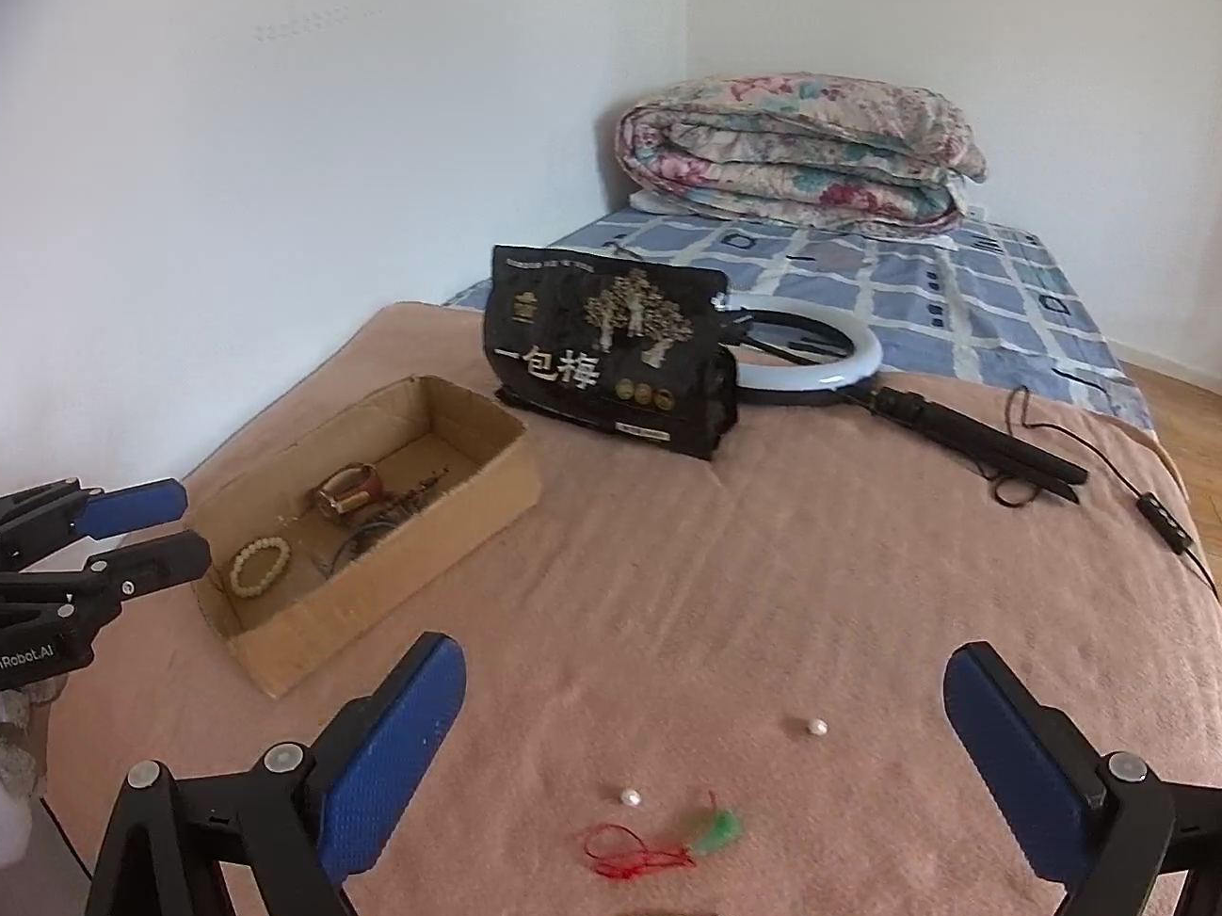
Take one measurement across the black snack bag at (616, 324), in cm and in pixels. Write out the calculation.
Physical span: about 14.4 cm
Edges: (602, 430), (625, 259)
Span in pixels = sqrt((625 - 602)^2 + (430 - 259)^2) = 173 px
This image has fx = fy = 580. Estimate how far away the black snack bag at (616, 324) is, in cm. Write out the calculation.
Depth = focal length * physical span / span in pixels = 580 * 14.4 / 173 = 48.3 cm
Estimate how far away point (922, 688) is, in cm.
30.1
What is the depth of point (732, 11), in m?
1.21
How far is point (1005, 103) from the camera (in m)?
1.12
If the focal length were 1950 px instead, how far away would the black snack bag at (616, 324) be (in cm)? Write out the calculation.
Depth = focal length * physical span / span in pixels = 1950 * 14.4 / 173 = 162.3 cm
